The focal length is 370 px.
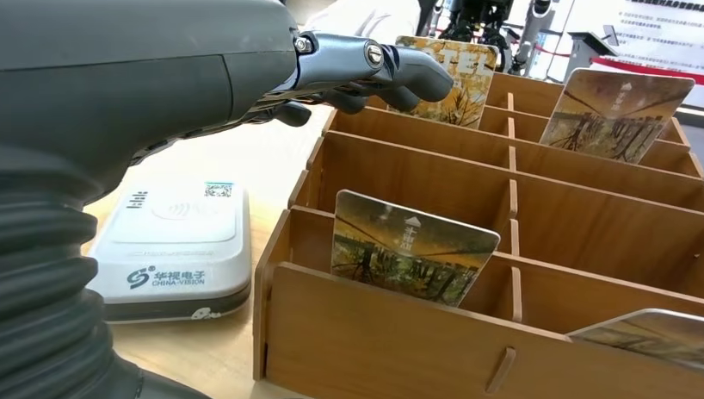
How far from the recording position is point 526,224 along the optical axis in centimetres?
16.8

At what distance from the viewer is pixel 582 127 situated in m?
0.167

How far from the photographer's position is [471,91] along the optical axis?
0.607 feet

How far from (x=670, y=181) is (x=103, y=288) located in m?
0.258

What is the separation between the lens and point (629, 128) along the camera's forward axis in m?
0.164

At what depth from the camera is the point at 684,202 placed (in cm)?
16.6

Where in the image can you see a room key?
[410, 245]

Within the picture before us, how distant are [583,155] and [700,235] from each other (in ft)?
0.178

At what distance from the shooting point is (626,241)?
0.532 ft

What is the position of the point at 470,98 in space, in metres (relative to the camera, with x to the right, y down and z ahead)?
(0.059, -0.050, 0.187)

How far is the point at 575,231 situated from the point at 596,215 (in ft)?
0.035

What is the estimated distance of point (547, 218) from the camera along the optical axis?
6.51 inches

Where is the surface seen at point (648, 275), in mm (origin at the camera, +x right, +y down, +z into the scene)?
(133, 34, 167)

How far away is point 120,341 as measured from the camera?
0.549 feet

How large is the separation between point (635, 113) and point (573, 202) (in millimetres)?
46
